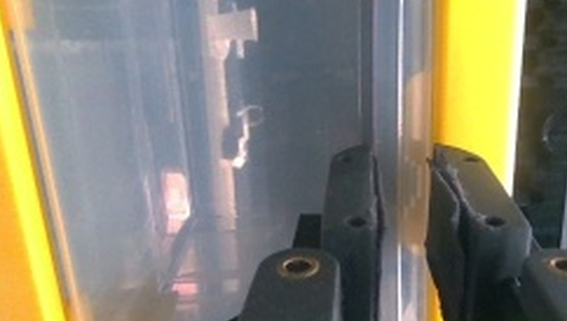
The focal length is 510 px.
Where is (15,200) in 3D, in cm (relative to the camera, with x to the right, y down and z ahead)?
(-5.4, 0.8, 11.3)

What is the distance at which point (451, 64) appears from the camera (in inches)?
3.64

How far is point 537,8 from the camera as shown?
1865 millimetres

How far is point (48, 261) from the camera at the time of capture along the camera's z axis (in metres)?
0.122

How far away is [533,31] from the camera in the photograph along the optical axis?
6.174 ft

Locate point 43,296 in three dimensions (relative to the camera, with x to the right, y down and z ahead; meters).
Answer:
(-0.052, 0.030, 0.119)

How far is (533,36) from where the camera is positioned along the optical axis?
188.4 cm

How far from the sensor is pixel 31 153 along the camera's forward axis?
11.8 cm

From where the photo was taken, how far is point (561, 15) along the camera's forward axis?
6.119 ft

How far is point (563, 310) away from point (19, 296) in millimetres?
109

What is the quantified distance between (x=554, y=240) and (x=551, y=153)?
1.249ft

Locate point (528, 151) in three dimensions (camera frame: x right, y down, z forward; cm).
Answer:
(100.0, -4.0, 196.1)

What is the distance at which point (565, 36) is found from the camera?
1878 millimetres

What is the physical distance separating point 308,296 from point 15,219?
0.244ft

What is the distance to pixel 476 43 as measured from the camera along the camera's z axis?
0.091m

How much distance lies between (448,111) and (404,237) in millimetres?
26
